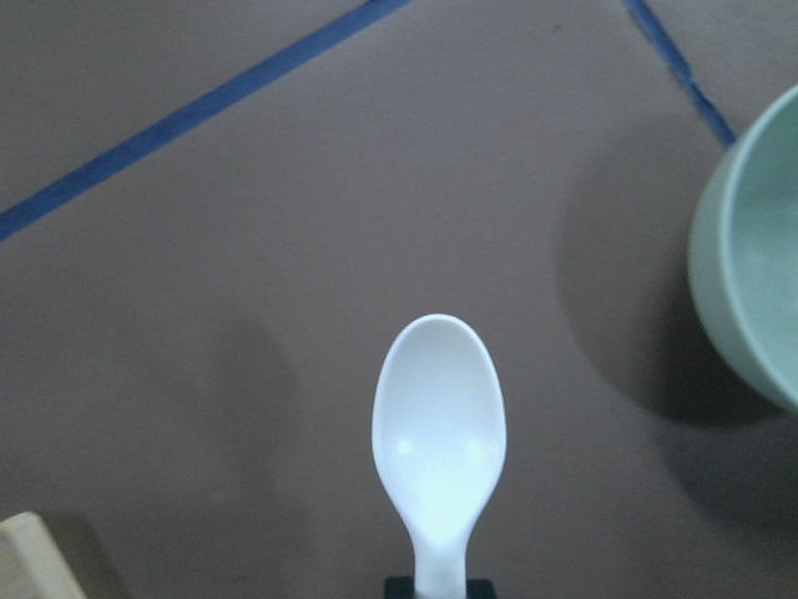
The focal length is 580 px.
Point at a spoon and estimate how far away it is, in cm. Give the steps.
Pixel: (439, 437)
Edges: (373, 456), (505, 456)
Span in pixels = 505 - 373 = 132 px
Actual span: about 3.4 cm
Depth = focal length * actual span / span in pixels = 580 * 3.4 / 132 = 14.9 cm
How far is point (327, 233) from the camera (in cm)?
23.9
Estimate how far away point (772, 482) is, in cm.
24.4
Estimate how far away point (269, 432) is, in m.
0.227
